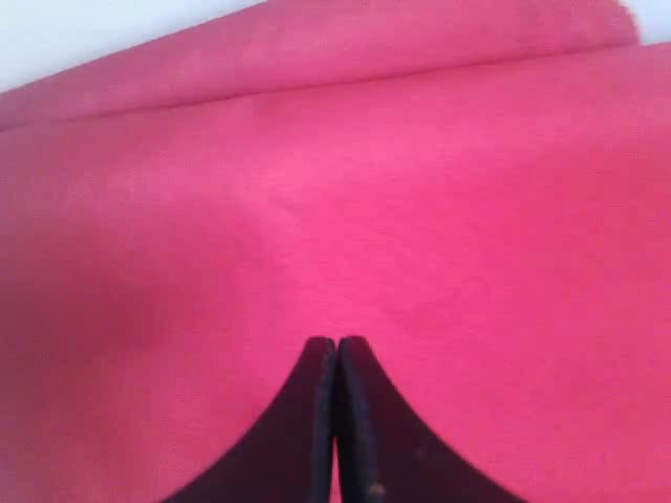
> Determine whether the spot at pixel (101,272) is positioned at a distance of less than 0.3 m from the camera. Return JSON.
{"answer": true}
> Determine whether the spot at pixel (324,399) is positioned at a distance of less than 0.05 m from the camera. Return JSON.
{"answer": false}
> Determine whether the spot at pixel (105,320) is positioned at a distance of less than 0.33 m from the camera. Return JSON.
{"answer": true}
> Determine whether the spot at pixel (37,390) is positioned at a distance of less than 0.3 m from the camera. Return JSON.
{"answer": true}
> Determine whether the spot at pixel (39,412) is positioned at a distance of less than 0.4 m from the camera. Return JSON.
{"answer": true}
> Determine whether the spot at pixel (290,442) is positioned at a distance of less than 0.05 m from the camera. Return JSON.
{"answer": false}
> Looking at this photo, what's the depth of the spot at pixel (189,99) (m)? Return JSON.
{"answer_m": 0.180}
